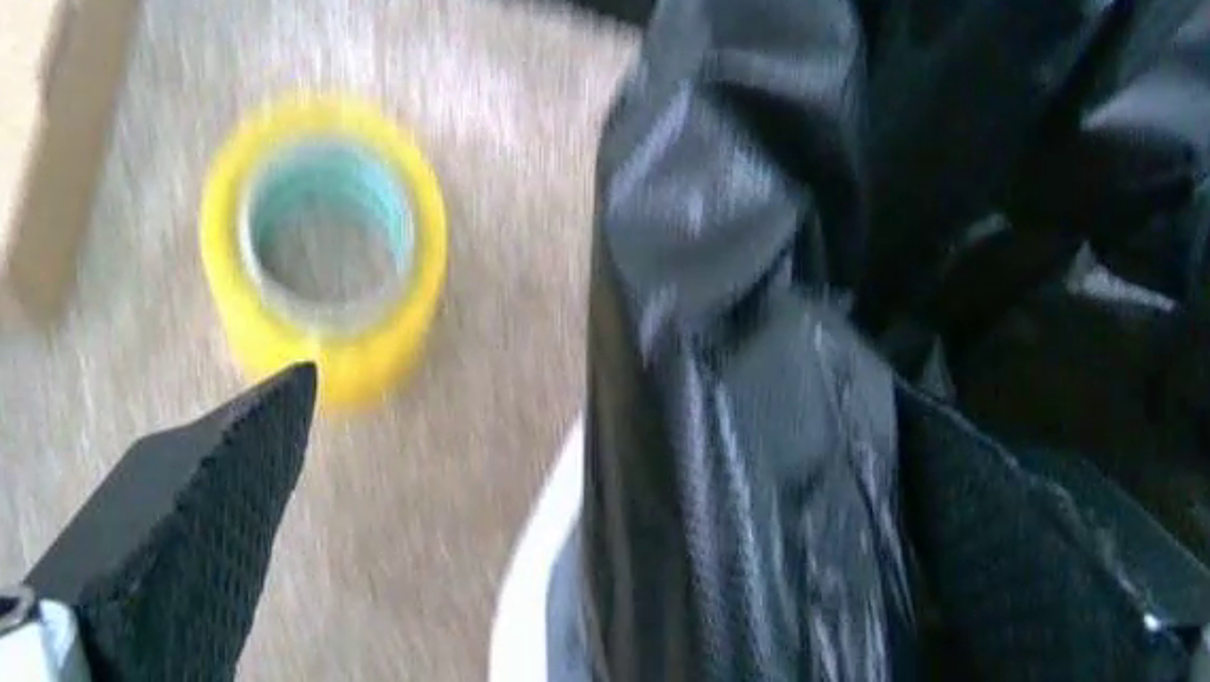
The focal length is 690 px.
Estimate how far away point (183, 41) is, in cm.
40.0
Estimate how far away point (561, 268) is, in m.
0.425
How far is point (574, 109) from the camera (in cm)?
46.7
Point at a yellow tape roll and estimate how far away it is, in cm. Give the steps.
Position in the image: (366, 362)
Opposite edges: (202, 252), (446, 252)
Size in the image = 446 - 202 = 244 px
Physical size ≈ 11.7 cm
Distance from the camera = focal length · physical size / size in the image = 690 · 11.7 / 244 = 33.1 cm
